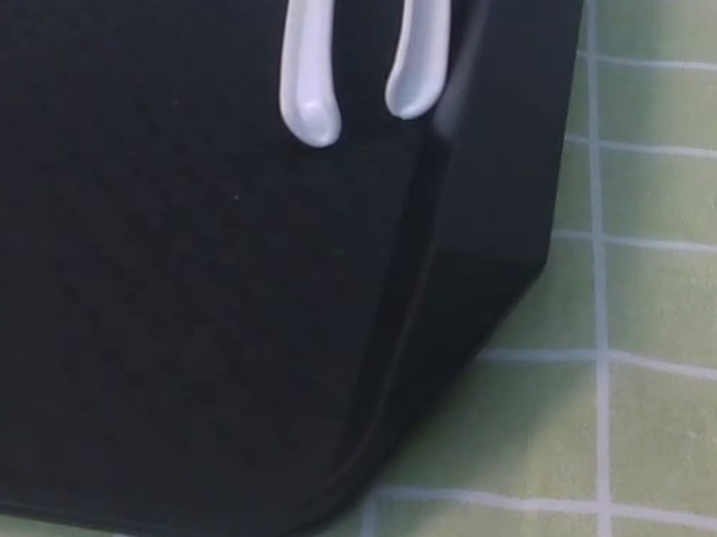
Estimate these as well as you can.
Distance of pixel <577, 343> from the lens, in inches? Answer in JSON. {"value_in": 12.7}
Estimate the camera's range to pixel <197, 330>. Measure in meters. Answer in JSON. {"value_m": 0.310}
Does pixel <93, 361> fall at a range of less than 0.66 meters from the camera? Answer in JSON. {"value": true}
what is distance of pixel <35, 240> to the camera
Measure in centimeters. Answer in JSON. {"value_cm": 32.6}
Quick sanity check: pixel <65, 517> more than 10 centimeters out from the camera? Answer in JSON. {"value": true}
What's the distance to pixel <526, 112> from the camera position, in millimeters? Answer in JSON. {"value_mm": 333}
